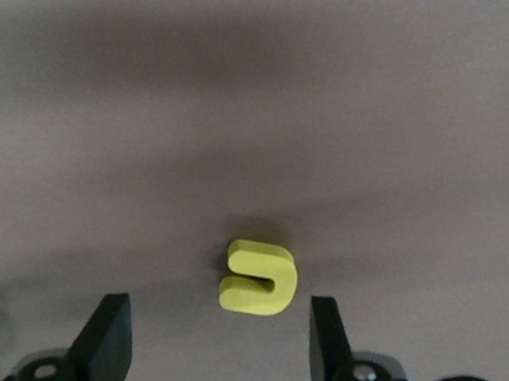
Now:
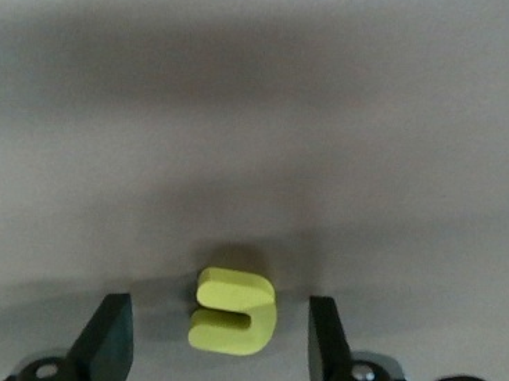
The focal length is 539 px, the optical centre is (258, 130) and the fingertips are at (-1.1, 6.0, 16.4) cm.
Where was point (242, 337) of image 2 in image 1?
[267, 299]
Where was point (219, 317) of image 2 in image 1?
[247, 281]
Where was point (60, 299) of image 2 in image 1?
[104, 267]
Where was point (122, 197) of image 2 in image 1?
[153, 173]
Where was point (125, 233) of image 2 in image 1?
[163, 208]
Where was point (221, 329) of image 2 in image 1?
[248, 292]
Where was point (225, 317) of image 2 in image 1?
[252, 282]
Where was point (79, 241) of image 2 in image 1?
[118, 214]
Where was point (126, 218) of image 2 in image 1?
[158, 192]
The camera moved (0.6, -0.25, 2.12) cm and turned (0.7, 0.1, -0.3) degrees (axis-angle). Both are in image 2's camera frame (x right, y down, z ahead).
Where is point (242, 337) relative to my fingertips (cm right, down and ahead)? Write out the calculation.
Match in image 1: (267, 299)
Lens distortion: small
Without the rotation = (267, 299) rotated by (-0.7, -0.1, 0.3) degrees = (265, 306)
Shift in y = 306 - 337 = -31 px
Pixels from centre = 306 - 130 = 176 px
Depth = (focal length * move down - pixels from centre * move ahead) / shift = (539 * (-0.25) - 176 * 2.12) / (-31) = (-134.75 - 373.12) / (-31) = -507.87 / (-31) = 16.4 cm
Right of the camera = (x - centre x) * depth / focal length = (242 - 258) * 16.4 / 539 = -0.5 cm
Down from the camera = (y - centre y) * depth / focal length = (337 - 130) * 16.4 / 539 = 6.3 cm
From the fingertips = (right, down, depth) - fingertips = (-0.5, 6.3, 16.4) - (-1.1, 6.0, 16.4) = (0.6, 0.3, 0.0) cm
Between the fingers? yes
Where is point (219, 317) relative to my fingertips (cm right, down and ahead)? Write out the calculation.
Match in image 1: (247, 281)
Lens distortion: small
Without the rotation = (247, 281) rotated by (-0.7, -0.1, 0.3) degrees = (245, 288)
Shift in y = 288 - 317 = -29 px
Pixels from centre = 288 - 130 = 158 px
Depth = (focal length * move down - pixels from centre * move ahead) / shift = (539 * (-0.25) - 158 * 2.12) / (-29) = (-134.75 - 334.96) / (-29) = -469.71 / (-29) = 16.2 cm
Right of the camera = (x - centre x) * depth / focal length = (219 - 258) * 16.2 / 539 = -1.2 cm
Down from the camera = (y - centre y) * depth / focal length = (317 - 130) * 16.2 / 539 = 5.6 cm
From the fingertips = (right, down, depth) - fingertips = (-1.2, 5.6, 16.2) - (-1.1, 6.0, 16.4) = (-0.1, -0.4, -0.2) cm
Between the fingers? yes
